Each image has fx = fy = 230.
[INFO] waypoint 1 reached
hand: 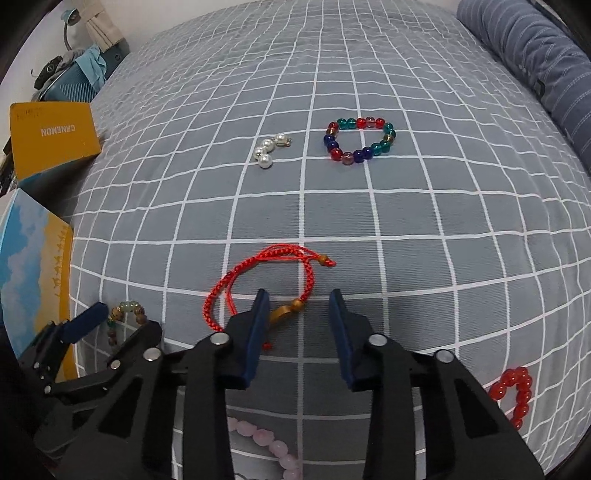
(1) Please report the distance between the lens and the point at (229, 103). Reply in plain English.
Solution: Along the camera's viewing axis, the point at (229, 103) is 24cm out.
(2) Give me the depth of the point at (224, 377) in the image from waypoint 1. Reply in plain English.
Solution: The camera sees the point at (224, 377) in the image from waypoint 1 at a depth of 6cm.
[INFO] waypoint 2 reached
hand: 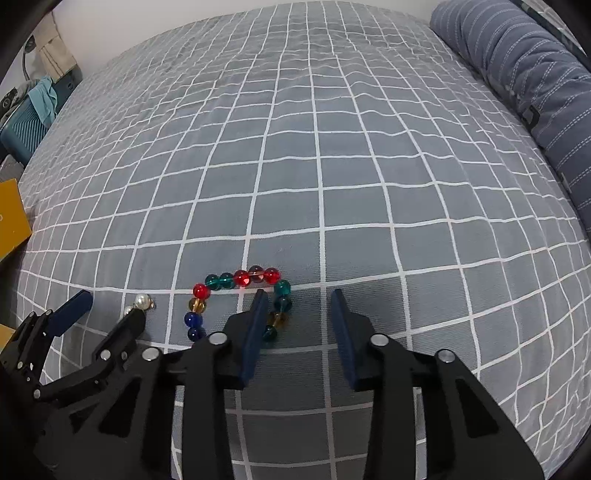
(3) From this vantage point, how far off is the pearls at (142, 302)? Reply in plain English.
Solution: Seen from the camera, the pearls at (142, 302) lies at a depth of 13cm.
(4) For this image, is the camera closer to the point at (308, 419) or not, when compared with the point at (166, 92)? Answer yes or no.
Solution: Yes.
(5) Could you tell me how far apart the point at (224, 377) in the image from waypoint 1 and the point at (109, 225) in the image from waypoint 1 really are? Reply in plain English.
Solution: The straight-line distance between the point at (224, 377) in the image from waypoint 1 and the point at (109, 225) in the image from waypoint 1 is 23cm.
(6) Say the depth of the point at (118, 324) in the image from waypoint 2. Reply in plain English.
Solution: The distance between the lens and the point at (118, 324) in the image from waypoint 2 is 10cm.
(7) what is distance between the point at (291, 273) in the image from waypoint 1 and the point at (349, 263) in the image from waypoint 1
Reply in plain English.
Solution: The distance of the point at (291, 273) in the image from waypoint 1 from the point at (349, 263) in the image from waypoint 1 is about 4cm.
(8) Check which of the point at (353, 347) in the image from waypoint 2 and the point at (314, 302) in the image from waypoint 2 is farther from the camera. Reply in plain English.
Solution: Given the point at (353, 347) in the image from waypoint 2 and the point at (314, 302) in the image from waypoint 2, the farther one from the lens is the point at (314, 302) in the image from waypoint 2.
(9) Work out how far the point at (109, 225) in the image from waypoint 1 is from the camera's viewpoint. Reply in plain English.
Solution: From where the picture was taken, the point at (109, 225) in the image from waypoint 1 is about 18cm away.
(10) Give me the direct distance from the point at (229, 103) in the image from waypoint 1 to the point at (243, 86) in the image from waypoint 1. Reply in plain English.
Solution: A straight line from the point at (229, 103) in the image from waypoint 1 to the point at (243, 86) in the image from waypoint 1 would be 5cm long.
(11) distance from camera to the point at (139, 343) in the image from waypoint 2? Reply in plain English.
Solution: The estimated depth of the point at (139, 343) in the image from waypoint 2 from the camera is 11cm.
